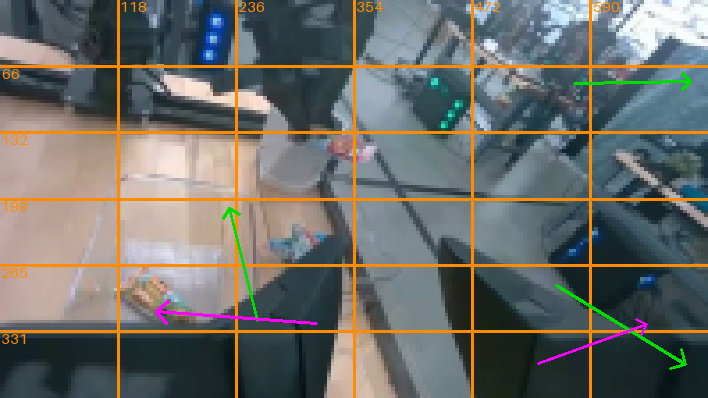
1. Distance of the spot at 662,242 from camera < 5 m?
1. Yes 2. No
1
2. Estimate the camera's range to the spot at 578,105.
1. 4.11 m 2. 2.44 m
1
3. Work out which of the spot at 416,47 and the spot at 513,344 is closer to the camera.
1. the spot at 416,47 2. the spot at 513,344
2
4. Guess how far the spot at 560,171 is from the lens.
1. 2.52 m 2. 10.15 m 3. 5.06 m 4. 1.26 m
3
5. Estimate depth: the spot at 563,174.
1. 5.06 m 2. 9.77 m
1
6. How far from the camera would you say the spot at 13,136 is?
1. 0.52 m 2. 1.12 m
1
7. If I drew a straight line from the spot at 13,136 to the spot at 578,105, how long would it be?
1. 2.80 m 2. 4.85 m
2
